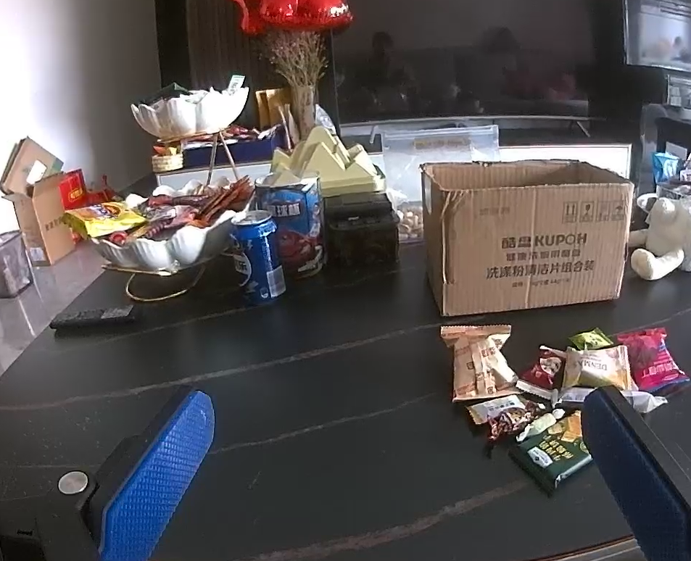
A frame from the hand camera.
Q1. How much distance separates the camera from the spot at pixel [645, 90], in metres? Roughly is fine. Return JSON.
A1. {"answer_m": 1.4}

Q2. How far does the camera sit from the spot at pixel [489, 156], in metres? Roughly is fine. Return JSON.
A2. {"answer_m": 0.7}

Q3. Where along the depth axis is the spot at pixel [298, 356], counting from the camera, in metres? Roughly is fine. Return JSON.
A3. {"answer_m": 0.5}

Q4. The spot at pixel [183, 132] and the spot at pixel [645, 90]: distance, in metres? Roughly is fine. Return JSON.
A4. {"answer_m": 1.7}

Q5. What's the depth to the spot at pixel [183, 132], in metres? Roughly is fine. Return JSON.
A5. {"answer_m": 0.6}

Q6. Find the distance between the spot at pixel [374, 46] and the camera. I need it in metres. Roughly is fine. Return JSON.
A6. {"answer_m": 1.7}

